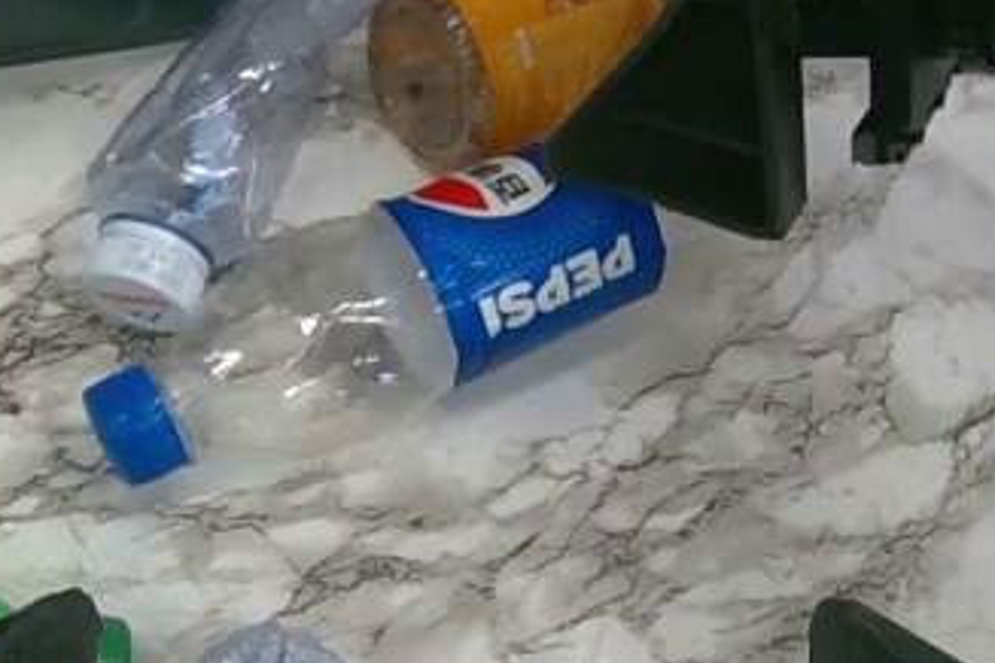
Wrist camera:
The orange bottle at (491, 47) lies at roughly 35 centimetres from the camera.
